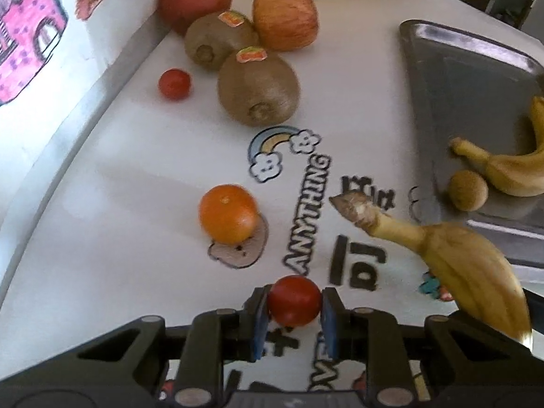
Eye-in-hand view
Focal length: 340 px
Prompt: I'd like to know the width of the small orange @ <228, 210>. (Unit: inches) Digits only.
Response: 1.3

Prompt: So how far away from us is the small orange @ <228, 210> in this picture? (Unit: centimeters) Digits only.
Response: 18.1

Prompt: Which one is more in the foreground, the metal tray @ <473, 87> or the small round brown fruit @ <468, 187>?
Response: small round brown fruit

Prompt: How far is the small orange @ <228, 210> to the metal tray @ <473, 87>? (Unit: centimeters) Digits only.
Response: 28.4

